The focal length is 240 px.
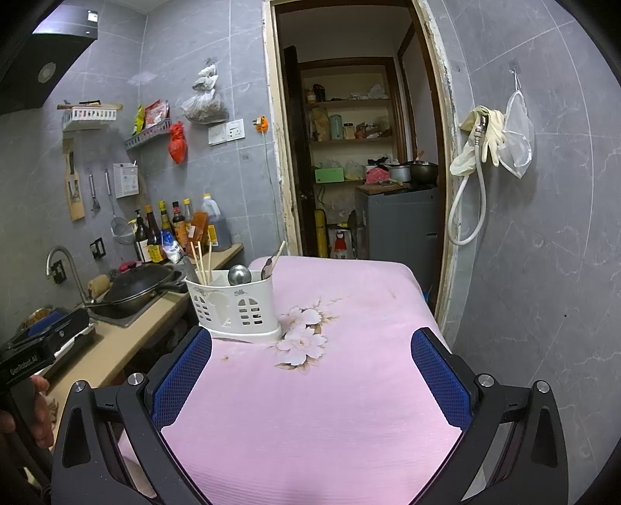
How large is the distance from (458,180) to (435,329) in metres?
0.72

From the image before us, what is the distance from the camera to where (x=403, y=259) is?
4.443 feet

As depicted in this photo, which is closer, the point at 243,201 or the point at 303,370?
the point at 303,370

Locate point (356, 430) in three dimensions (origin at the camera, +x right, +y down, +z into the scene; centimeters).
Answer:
(6.1, 21.6, 24.0)

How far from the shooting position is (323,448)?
0.22 metres

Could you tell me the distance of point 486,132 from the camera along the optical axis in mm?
525

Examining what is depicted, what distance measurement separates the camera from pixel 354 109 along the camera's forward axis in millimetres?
1891

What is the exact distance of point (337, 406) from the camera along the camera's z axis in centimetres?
28.1

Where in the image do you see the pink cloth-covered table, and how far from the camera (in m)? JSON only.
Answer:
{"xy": [322, 396], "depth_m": 0.302}

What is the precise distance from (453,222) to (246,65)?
1114 millimetres

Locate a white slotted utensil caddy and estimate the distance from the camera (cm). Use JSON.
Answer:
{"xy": [237, 307], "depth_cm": 40.7}

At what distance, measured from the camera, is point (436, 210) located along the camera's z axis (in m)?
1.23

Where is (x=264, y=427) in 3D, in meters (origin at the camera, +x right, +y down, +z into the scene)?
(-0.058, 0.223, 0.255)

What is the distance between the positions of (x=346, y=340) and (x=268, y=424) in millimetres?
208

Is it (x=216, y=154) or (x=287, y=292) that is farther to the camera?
(x=216, y=154)

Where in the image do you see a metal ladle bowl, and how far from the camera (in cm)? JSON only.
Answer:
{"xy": [240, 275], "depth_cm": 39.5}

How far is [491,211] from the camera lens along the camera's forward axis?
71.5cm

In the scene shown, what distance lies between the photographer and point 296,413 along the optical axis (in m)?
0.28

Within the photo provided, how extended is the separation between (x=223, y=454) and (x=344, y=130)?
2283mm

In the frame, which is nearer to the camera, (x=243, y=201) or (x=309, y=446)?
(x=309, y=446)
